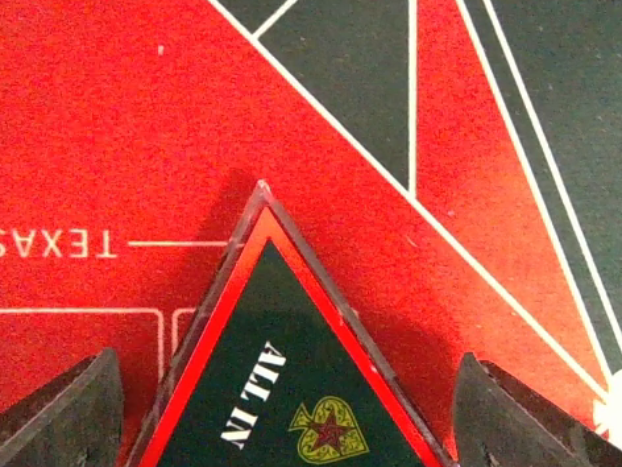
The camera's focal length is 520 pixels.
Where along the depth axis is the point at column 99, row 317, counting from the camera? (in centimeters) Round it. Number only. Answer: 10
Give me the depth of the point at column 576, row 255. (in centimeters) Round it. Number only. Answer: 10
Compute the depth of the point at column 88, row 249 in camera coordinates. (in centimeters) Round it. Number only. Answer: 9
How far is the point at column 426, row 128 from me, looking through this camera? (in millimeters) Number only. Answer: 100
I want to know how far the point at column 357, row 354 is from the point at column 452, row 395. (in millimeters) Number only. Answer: 24
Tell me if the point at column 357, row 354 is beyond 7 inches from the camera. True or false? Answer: false
